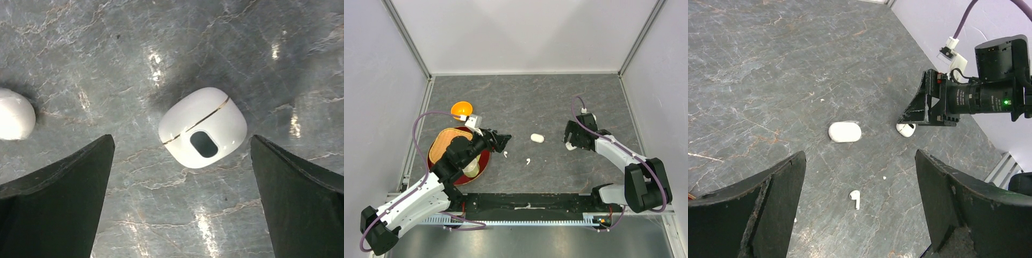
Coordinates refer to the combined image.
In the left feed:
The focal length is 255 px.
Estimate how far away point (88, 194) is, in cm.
11.0
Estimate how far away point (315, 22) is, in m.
0.140
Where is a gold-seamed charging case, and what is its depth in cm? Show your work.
Position in the image: (202, 126)
Edges: (169, 151), (236, 106)
Apparent size = √((236 − 169)² + (151 − 106)²) = 81 px
Physical size ≈ 5.2 cm
Depth = focal length × physical size / apparent size = 255 × 5.2 / 81 = 16.4 cm
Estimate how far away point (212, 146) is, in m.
0.154
